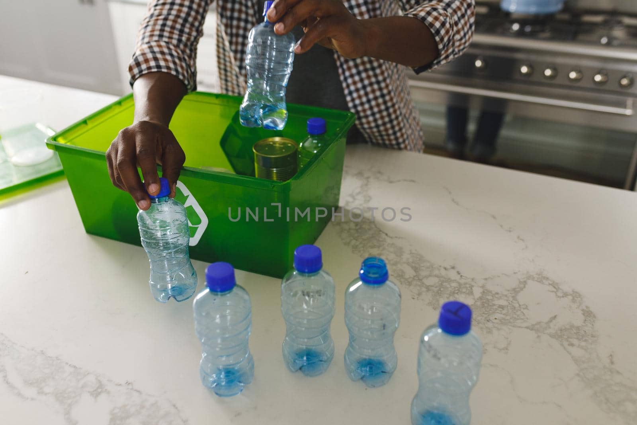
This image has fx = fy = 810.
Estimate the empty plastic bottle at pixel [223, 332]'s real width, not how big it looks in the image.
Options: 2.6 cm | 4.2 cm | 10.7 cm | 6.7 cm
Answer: 6.7 cm
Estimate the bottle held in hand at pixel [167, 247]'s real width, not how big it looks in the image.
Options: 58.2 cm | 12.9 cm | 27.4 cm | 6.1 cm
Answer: 6.1 cm
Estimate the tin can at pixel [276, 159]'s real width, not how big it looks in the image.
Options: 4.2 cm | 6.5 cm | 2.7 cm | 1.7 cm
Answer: 6.5 cm
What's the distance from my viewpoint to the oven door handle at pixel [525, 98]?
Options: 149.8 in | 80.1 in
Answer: 80.1 in
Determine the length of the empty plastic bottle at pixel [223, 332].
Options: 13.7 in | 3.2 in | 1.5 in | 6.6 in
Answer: 6.6 in
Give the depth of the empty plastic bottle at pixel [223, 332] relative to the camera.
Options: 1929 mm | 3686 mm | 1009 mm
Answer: 1009 mm
